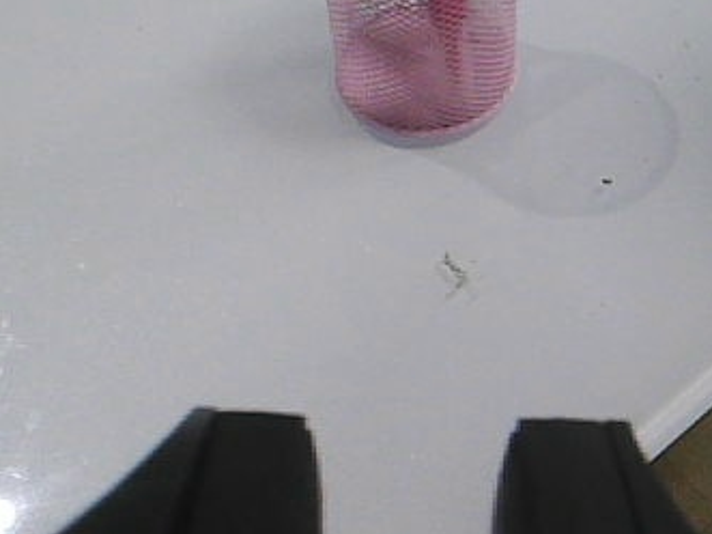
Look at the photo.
What's the depth to pixel (x=29, y=326) (cm)? Tell me briefly.
Answer: Approximately 41.5 cm.
Camera-to-pixel (x=429, y=487) range (cm)? Tell me briefly.
Answer: The depth is 35.9 cm.
From where the camera stands, is pixel (x=549, y=132) or pixel (x=239, y=496) closer? Tell me briefly.
Answer: Pixel (x=239, y=496) is nearer.
How far from pixel (x=429, y=487) is pixel (x=239, y=496) (cm)? Tell me briefly.
Answer: Close to 26.7 cm.
Let me know the depth of pixel (x=485, y=102). In cm, please. Tell me briefly.
Answer: About 43.9 cm.
Estimate the camera's range to pixel (x=581, y=164). In cm, please. Tell me briefly.
Answer: Pixel (x=581, y=164) sits about 43.1 cm away.
